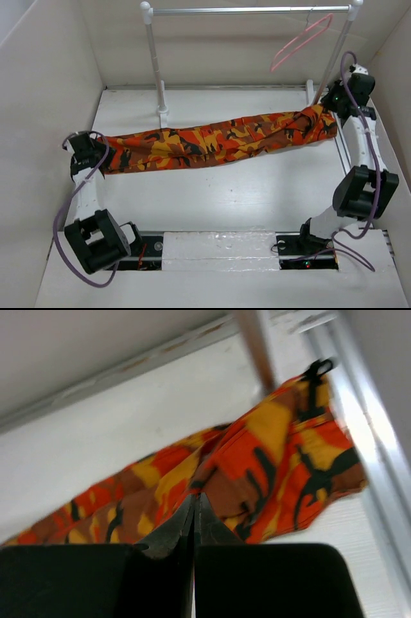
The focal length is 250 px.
1. Of the trousers at (269,457) and the spot at pixel (251,341), is the latter farther from the camera? Answer yes or no.
no
2. Which of the spot at pixel (309,467) and the spot at pixel (142,388) is at the greater distance from the camera?
the spot at pixel (142,388)
3. From the camera, how far is the dark drawstring at (316,371)? No need to be exact.
293 millimetres
4. depth from camera for the spot at pixel (39,484)
No need to be exact.
498 millimetres
5. How far away from the viewer does the spot at pixel (362,522) sit? No need to be exact.
323 millimetres
6. I want to know how far the trousers at (269,457) is from the spot at pixel (309,467). No need to be exact.
59 millimetres
7. Give me the depth of the spot at pixel (312,402). No need to be exact.
301 millimetres
